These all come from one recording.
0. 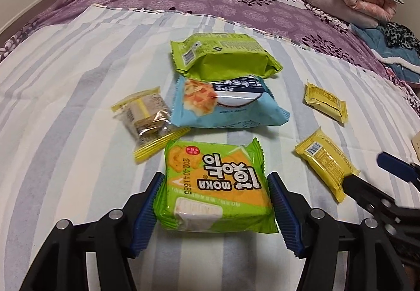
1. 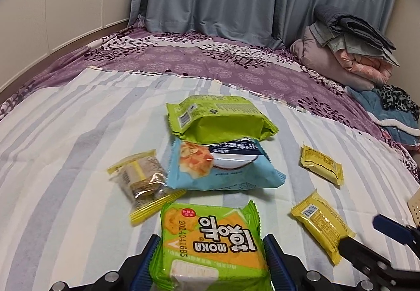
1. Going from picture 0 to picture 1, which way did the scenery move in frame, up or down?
down
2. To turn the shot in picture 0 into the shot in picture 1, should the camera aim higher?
yes
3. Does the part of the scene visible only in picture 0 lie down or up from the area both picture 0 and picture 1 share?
down
